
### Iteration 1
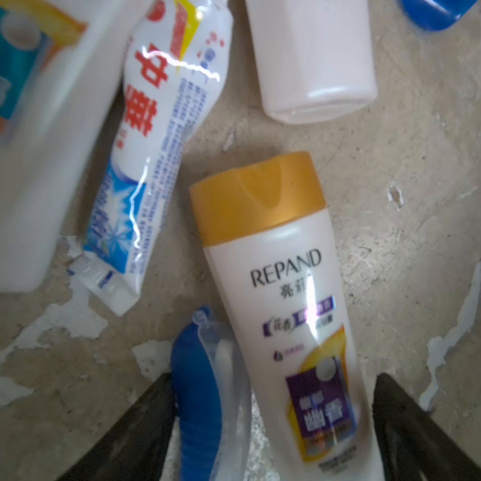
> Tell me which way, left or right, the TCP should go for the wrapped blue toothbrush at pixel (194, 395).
left

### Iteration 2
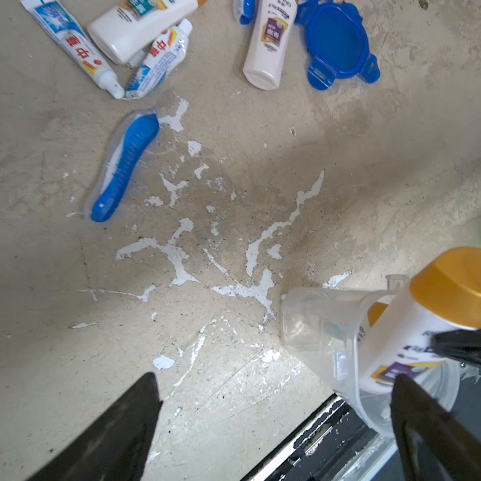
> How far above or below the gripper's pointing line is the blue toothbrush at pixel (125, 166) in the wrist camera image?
up by 33 mm
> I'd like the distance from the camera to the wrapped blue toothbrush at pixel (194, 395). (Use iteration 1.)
86 mm
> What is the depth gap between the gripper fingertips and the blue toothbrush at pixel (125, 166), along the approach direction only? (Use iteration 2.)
175 mm
